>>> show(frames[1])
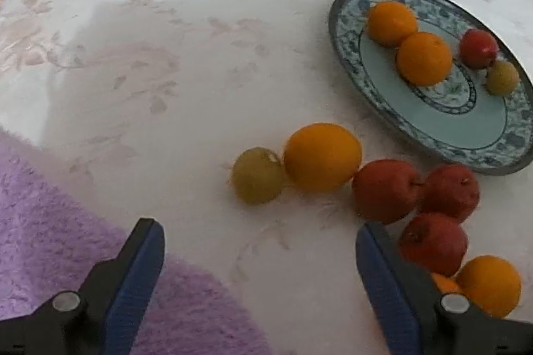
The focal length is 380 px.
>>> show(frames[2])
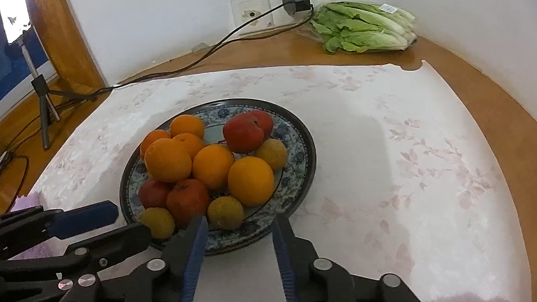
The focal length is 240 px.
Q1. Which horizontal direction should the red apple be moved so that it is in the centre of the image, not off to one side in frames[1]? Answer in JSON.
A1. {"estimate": "left"}

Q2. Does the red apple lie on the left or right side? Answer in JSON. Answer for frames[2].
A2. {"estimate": "left"}

